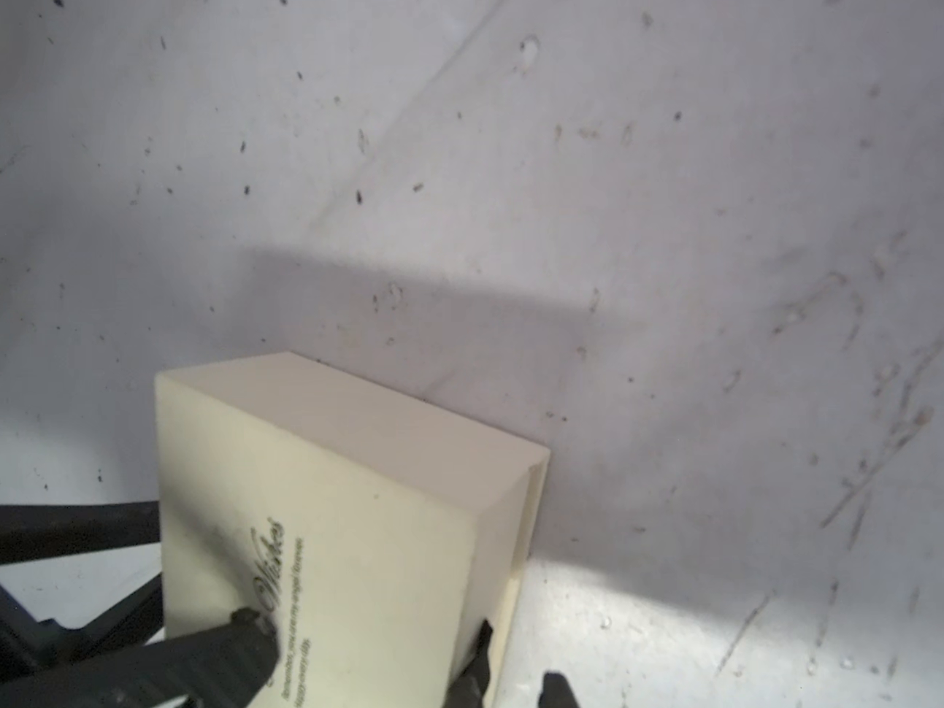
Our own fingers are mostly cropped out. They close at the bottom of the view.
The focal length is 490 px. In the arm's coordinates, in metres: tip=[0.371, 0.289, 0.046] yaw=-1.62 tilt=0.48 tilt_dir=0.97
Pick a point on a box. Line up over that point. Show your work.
Box: at (357, 525)
Where the gripper would land: (555, 620)
Error right in the picture ≈ -0.026 m
Error up in the picture ≈ 0.034 m
Picture right, in the arm's axes = (cos(yaw), sin(yaw)) = (cos(-1.62), sin(-1.62)) = (-0.049, -0.999)
Picture up, in the arm's axes = (-sin(yaw), cos(yaw)) = (0.999, -0.049)
Move = error right × picture right + error up × picture up = -0.026 × (-0.049, -0.999) + 0.034 × (0.999, -0.049) = (0.035, 0.024) m
Goal = tip + move = (0.371, 0.289) + (0.035, 0.024) = (0.406, 0.313) m
Length of the move = √(0.035² + 0.024²) = 0.042 m
Lined up before the move (within 0.02 m)? 0.042 ≥ 0.02, so no
